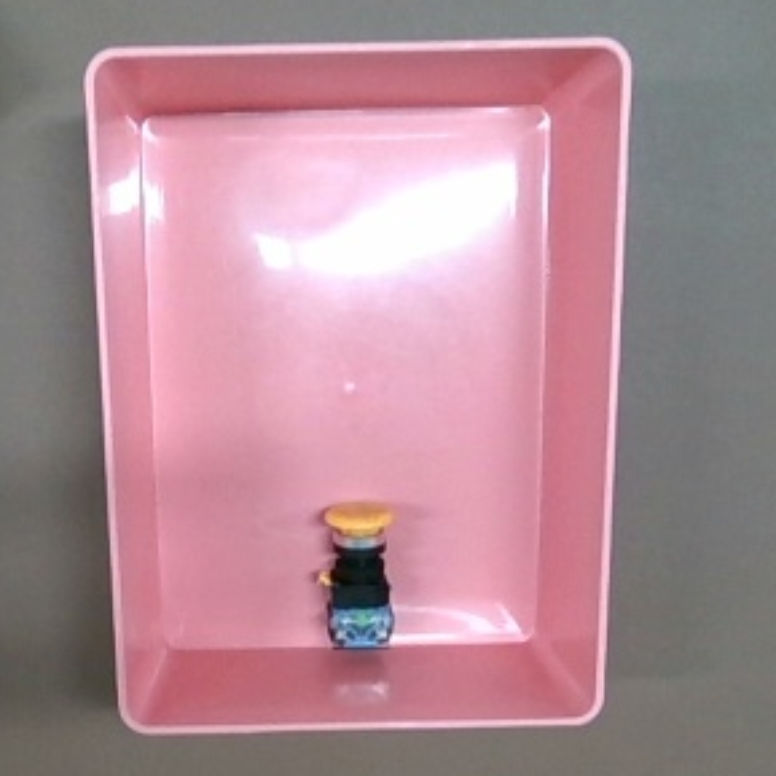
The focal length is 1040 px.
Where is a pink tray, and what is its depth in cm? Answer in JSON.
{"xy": [363, 240], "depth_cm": 56.1}
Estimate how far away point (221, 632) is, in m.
0.612
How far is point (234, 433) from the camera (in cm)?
58.6
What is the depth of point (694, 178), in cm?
55.3
